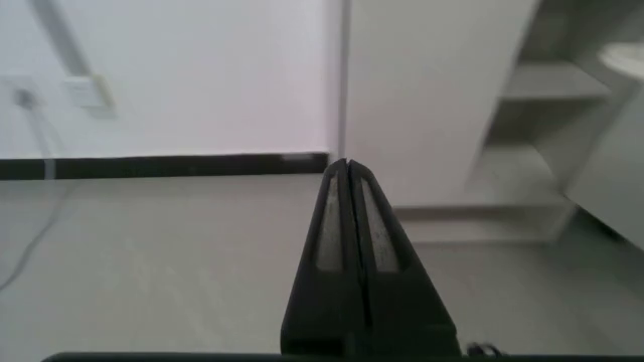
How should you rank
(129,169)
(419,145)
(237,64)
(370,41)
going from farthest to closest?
(129,169), (237,64), (419,145), (370,41)

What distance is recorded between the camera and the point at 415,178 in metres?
0.524

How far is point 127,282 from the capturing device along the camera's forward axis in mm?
593

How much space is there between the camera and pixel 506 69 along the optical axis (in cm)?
40.9

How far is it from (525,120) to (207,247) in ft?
2.284

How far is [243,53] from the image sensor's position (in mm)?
605

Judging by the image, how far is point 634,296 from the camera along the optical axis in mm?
575

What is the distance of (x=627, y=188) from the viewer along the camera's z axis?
1.575ft

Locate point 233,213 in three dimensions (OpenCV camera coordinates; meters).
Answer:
(-0.183, 0.060, 0.699)

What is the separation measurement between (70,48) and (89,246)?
14.71 inches

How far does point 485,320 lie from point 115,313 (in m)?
0.626

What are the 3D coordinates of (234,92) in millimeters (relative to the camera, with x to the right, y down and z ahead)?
(-168, -186, 651)

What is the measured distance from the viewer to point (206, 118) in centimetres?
68.4

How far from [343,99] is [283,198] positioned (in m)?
0.354

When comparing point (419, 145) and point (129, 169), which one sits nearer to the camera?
point (419, 145)

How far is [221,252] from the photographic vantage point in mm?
635

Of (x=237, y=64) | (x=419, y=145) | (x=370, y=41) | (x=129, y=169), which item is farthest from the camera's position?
(x=129, y=169)

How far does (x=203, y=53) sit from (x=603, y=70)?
0.663m

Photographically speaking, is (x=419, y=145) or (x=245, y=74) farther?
(x=245, y=74)

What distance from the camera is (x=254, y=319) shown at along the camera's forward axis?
54.6 cm

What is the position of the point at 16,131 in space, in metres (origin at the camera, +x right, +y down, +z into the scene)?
(-0.643, -0.115, 0.691)

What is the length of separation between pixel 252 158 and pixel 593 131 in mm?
630
